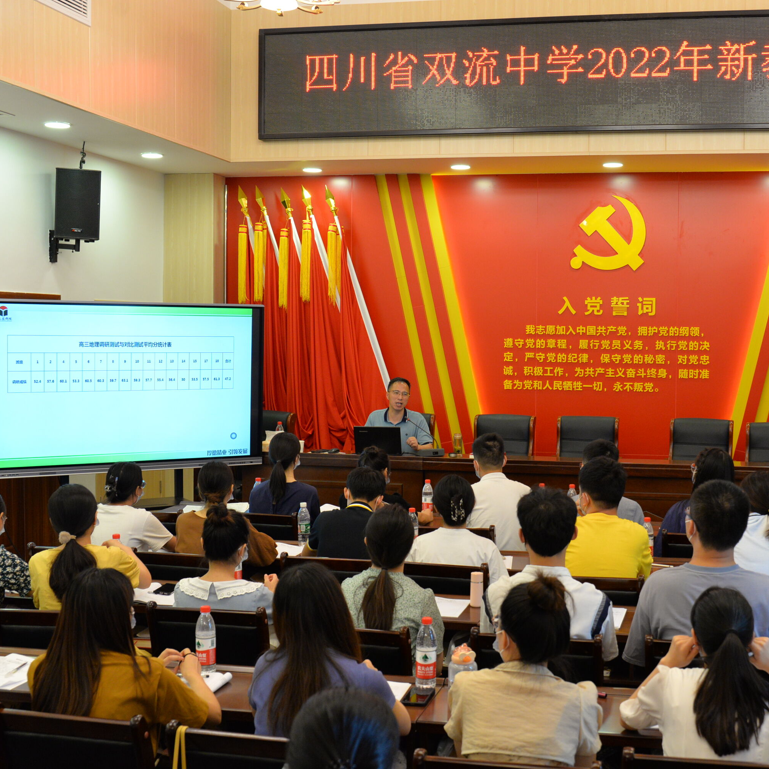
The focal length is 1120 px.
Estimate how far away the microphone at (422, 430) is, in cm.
865.7
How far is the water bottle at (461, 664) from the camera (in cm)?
360.2
